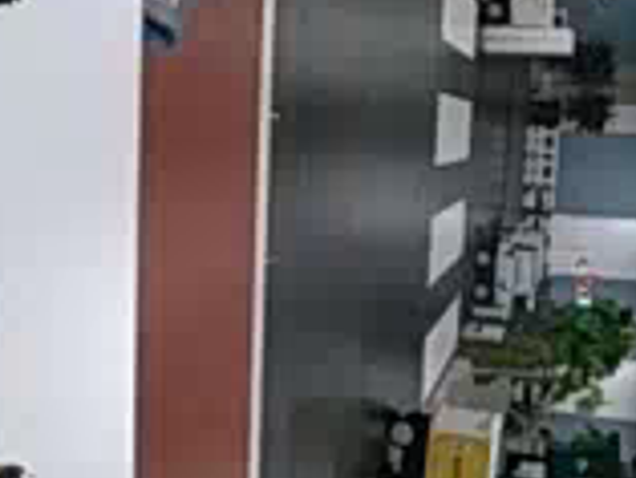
From the camera's viewpoint, the closer of the spot at (x=480, y=455) and the spot at (x=305, y=309) is the spot at (x=305, y=309).
The difference in camera distance, the spot at (x=467, y=451) minus the spot at (x=265, y=74), is 2.23 m.
The camera sees the spot at (x=107, y=14) at a depth of 0.46 m.
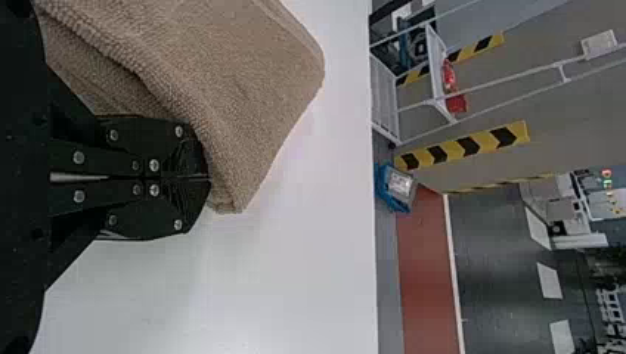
From the camera's viewpoint, the closer of the spot at (x=461, y=188) and the spot at (x=597, y=236) is the spot at (x=461, y=188).
The difference in camera distance, the spot at (x=391, y=252) minus the spot at (x=518, y=140), is 0.26 m.
The camera sees the spot at (x=436, y=157) at a depth of 2.02 m.
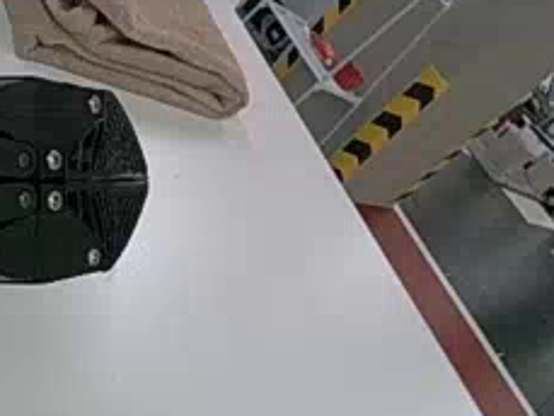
From the camera's viewpoint, the closer of the spot at (x=110, y=281) and the spot at (x=105, y=15) is the spot at (x=110, y=281).
The difference in camera distance, the spot at (x=339, y=260) minus the spot at (x=158, y=221), is 0.13 m.
The camera sees the spot at (x=371, y=100) at a depth of 2.29 m.
